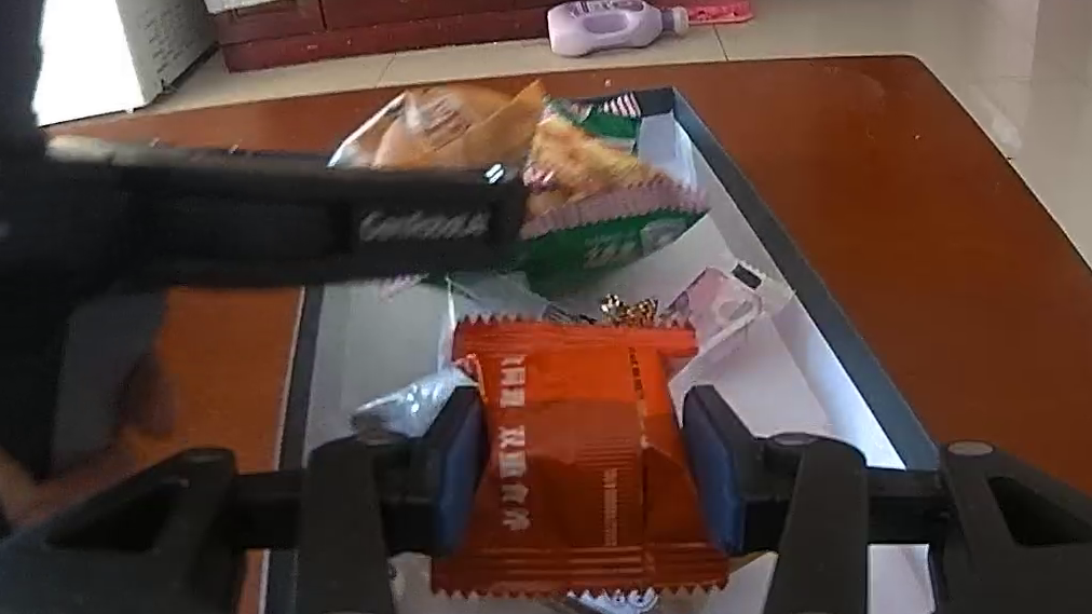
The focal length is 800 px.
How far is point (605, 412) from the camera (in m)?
0.12
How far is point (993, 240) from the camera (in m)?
0.33
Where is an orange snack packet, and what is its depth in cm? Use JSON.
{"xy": [578, 387], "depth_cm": 12.7}
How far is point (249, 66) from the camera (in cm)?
206.4
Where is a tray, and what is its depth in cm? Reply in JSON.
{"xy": [789, 253], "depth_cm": 28.2}
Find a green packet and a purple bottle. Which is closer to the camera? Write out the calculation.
Green packet: pixel (611, 235), depth: about 27.3 cm
Purple bottle: pixel (611, 25), depth: about 183.1 cm
Compare the depths: 27.3 < 183.1
Closer: green packet
